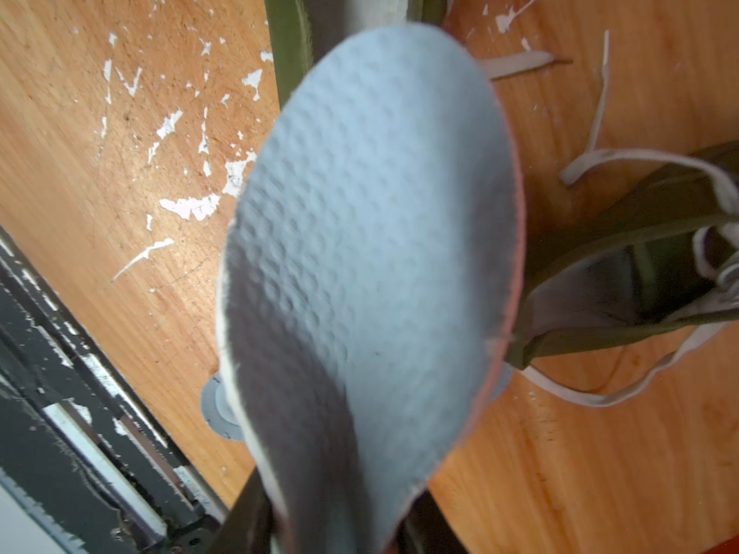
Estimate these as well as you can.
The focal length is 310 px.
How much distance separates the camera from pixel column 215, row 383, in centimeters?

approx. 22.1cm

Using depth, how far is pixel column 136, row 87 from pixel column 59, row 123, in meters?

approx. 0.053m

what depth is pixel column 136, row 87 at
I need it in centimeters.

approx. 17.4cm

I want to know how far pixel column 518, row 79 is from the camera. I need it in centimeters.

approx. 21.8cm

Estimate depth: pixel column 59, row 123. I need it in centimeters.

approx. 17.0cm

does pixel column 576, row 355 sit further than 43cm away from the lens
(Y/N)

N

